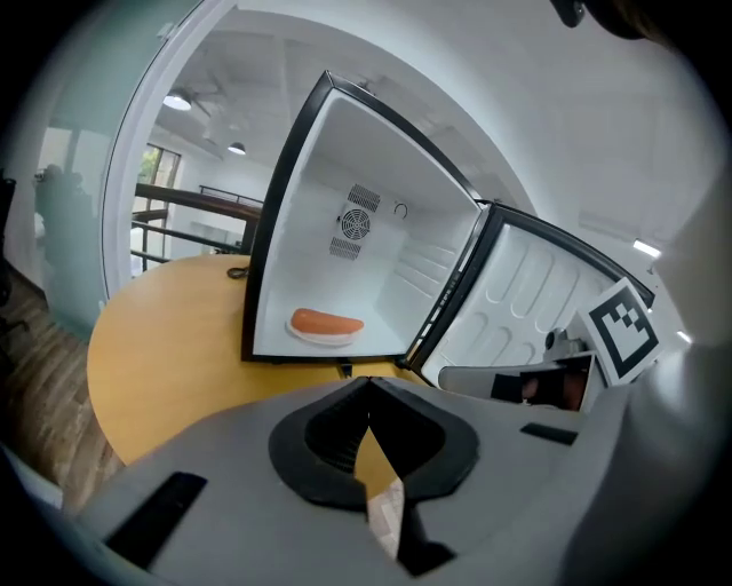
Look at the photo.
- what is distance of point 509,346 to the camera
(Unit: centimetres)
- 29.0cm
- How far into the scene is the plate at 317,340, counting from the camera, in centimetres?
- 34.0cm
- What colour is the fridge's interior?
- White.
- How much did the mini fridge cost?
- Can't tell from the photo.
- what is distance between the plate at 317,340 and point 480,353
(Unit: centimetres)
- 35.4cm
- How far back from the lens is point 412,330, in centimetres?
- 45.2cm
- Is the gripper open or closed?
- The gripper looks partly open, with its tips close together and a gap between its fingers.
